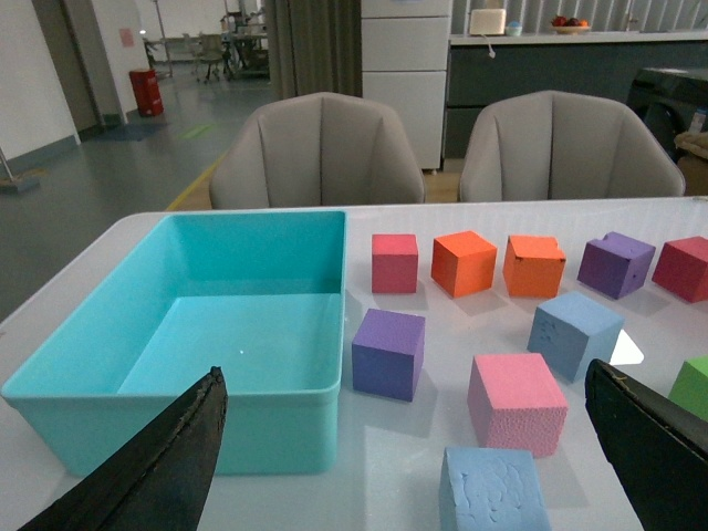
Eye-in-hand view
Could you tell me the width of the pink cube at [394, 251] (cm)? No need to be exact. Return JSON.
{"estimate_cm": 6}

